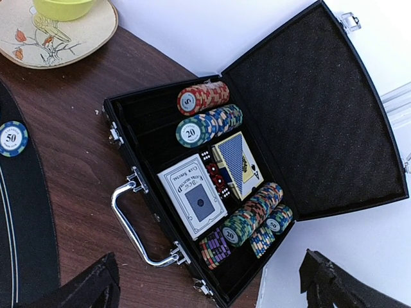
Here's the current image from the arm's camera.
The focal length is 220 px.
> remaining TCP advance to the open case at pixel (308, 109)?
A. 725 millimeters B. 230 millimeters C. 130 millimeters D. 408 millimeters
B. 230 millimeters
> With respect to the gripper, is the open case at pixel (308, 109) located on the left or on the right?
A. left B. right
B. right
